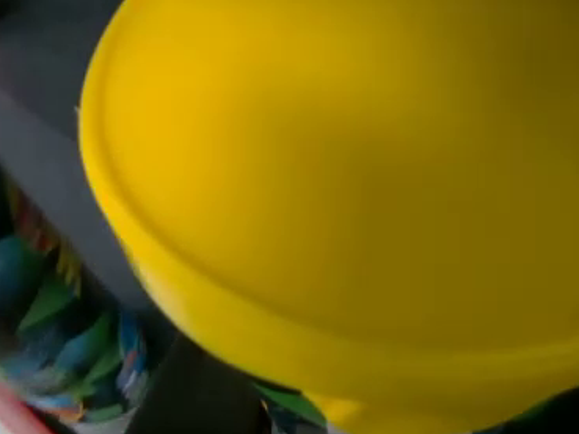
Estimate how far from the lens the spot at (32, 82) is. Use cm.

44.3 cm

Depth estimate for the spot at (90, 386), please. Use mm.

249 mm

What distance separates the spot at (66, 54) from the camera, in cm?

45.9 cm

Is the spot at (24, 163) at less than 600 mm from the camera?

yes

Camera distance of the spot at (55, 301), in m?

0.200 m

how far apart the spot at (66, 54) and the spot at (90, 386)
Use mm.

323 mm

